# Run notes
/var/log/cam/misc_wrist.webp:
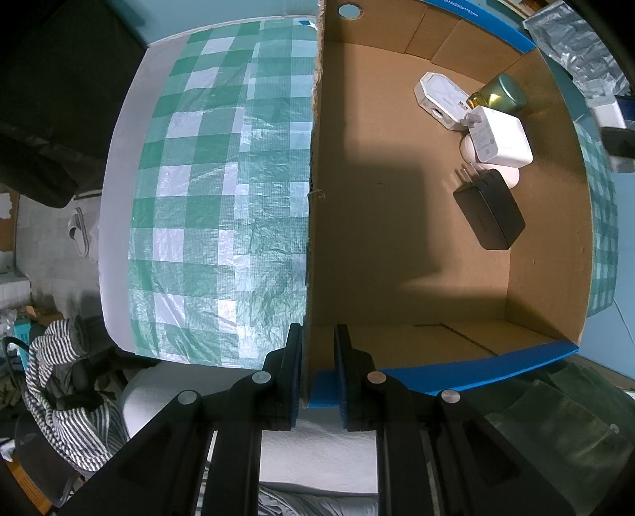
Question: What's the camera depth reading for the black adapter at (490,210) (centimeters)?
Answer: ~15.8 centimeters

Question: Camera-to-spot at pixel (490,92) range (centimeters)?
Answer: ~14.3 centimeters

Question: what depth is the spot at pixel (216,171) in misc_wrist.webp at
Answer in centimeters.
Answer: ~18.5 centimeters

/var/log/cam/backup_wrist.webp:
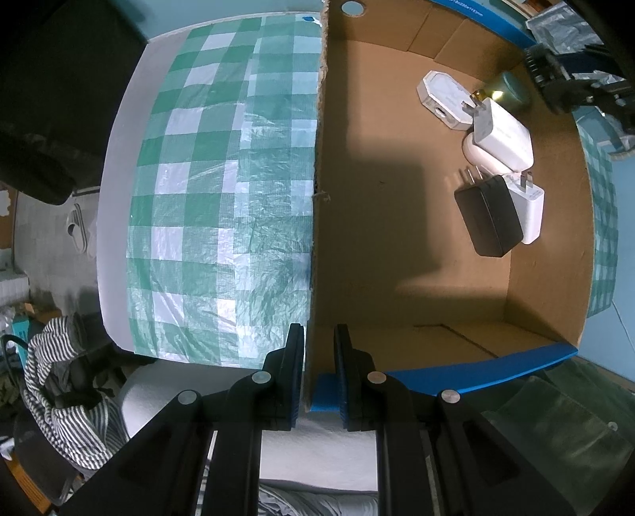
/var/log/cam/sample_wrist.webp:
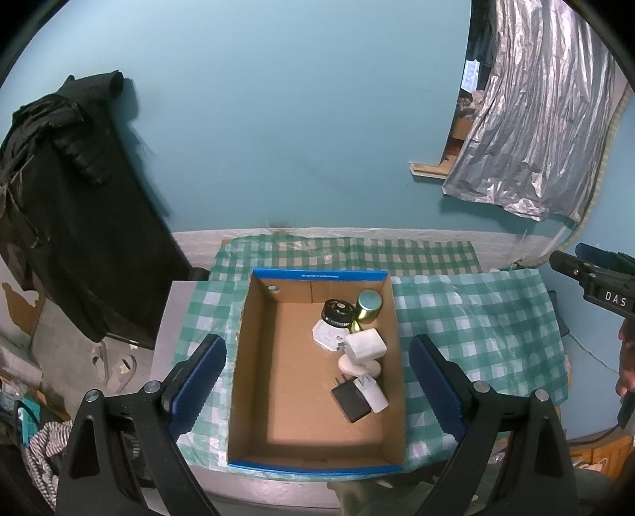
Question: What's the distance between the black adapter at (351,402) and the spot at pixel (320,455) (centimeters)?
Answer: ~11.0 centimeters

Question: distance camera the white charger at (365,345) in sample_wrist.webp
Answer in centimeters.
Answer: ~36.7 centimeters

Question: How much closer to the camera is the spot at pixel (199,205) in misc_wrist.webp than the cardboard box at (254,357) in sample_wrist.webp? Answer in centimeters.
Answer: 19.7 centimeters

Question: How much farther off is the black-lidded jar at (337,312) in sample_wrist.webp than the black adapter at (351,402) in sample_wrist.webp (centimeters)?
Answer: ~8.4 centimeters

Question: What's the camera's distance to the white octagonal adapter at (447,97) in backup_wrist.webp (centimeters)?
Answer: ~16.5 centimeters

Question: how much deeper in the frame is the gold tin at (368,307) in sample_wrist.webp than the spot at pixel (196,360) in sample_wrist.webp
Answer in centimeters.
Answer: ~31.7 centimeters

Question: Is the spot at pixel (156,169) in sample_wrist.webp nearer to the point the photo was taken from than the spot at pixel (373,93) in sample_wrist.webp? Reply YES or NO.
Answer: NO

